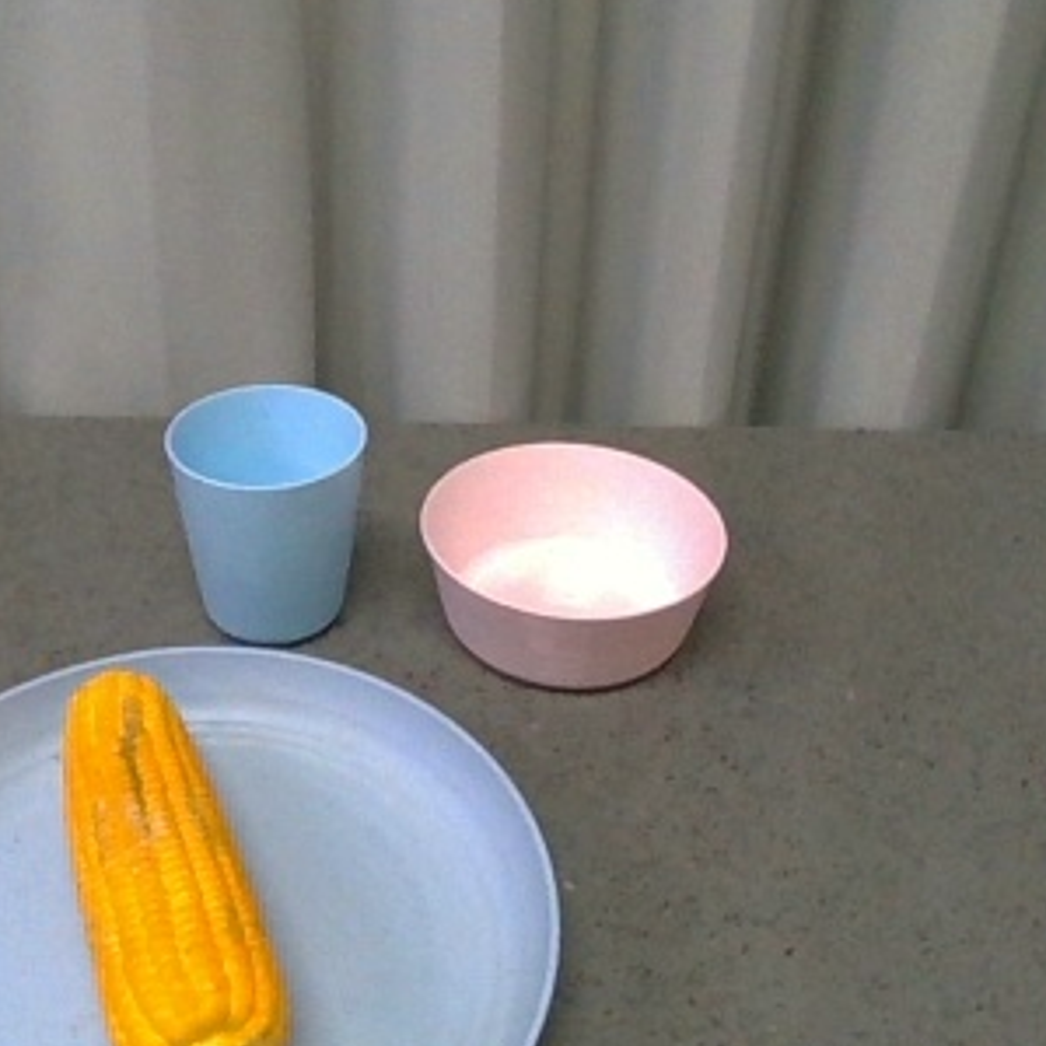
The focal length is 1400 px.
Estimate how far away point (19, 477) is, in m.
0.671
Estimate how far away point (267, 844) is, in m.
0.461
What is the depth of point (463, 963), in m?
0.417
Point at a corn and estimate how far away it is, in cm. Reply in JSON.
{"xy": [173, 921], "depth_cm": 37.3}
